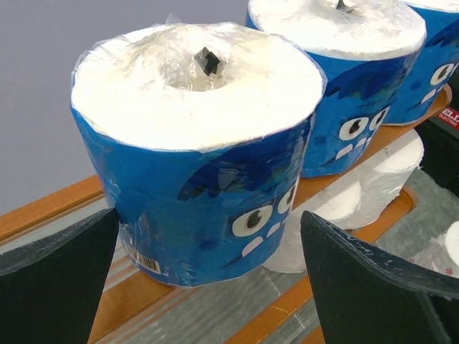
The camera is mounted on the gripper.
Query: Estimate the offset from the camera to the blue cartoon wrapper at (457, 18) in m, expressed along x right, y up, z forward.
Result: (0.162, 0.111, 0.217)
Query: Estimate where the blue-wrapped roll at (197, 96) is relative to the camera in 3D, returning x, y, z in m with axes x right, y up, z forward.
Result: (-0.009, 0.031, 0.120)
